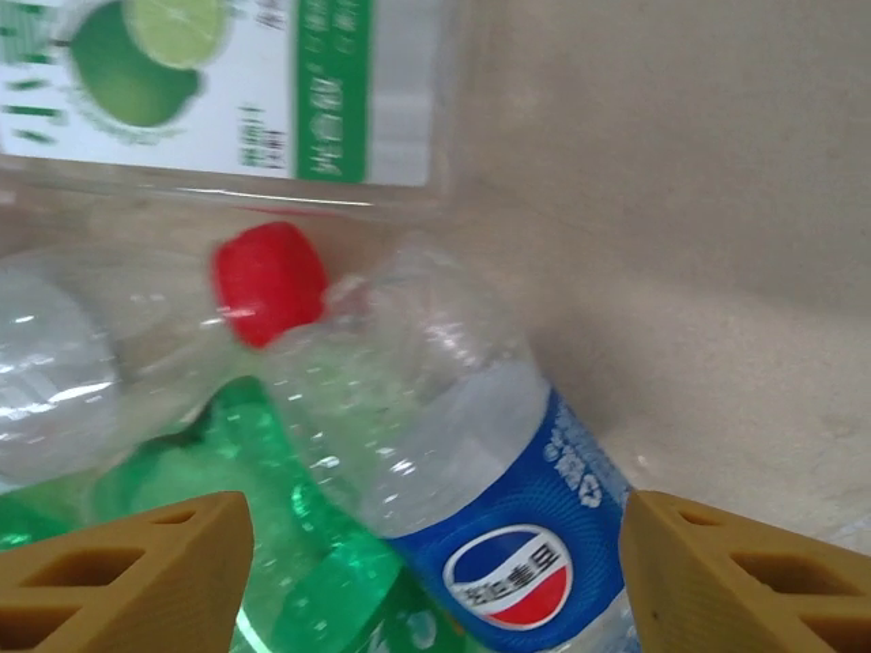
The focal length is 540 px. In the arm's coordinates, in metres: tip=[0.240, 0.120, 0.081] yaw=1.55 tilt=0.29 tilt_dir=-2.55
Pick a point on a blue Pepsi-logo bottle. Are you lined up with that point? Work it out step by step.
Blue Pepsi-logo bottle: at (524, 538)
Spot straight below the gripper: (448, 477)
Offset right in the image ≈ 0.016 m
Offset up in the image ≈ -0.013 m
Image right, in the arm's axes = (cos(yaw), sin(yaw)) = (cos(1.55), sin(1.55)) = (0.021, 1.000)
Image up, in the arm's axes = (-sin(yaw), cos(yaw)) = (-1.000, 0.021)
Move = offset right × image right + offset up × image up = 0.016 × (0.021, 1.000) + (-0.013) × (-1.000, 0.021) = (0.013, 0.016) m
Target = tip + move = (0.240, 0.120) + (0.013, 0.016) = (0.253, 0.136) m
Length of the move = √(0.013² + 0.016²) = 0.021 m
Lined up (within 0.02 m)? 0.021 ≥ 0.02, so no
